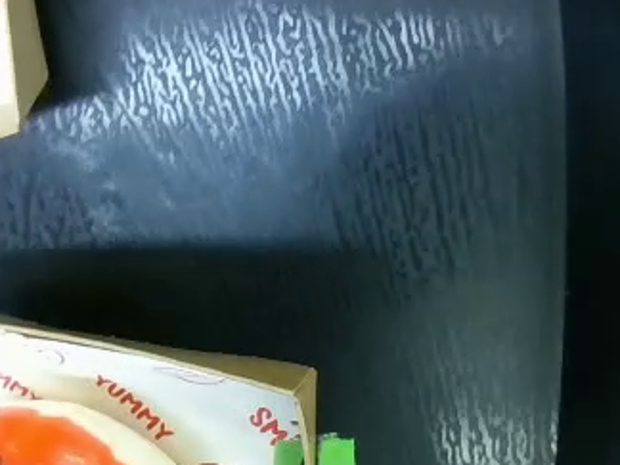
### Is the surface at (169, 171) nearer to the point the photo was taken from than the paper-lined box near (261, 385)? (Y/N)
N

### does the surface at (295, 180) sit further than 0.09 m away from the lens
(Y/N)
Y

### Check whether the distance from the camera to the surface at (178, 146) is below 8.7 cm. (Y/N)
N

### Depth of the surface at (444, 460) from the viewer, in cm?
20.7

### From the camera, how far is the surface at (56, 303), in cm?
20.2

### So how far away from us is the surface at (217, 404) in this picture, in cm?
14.6

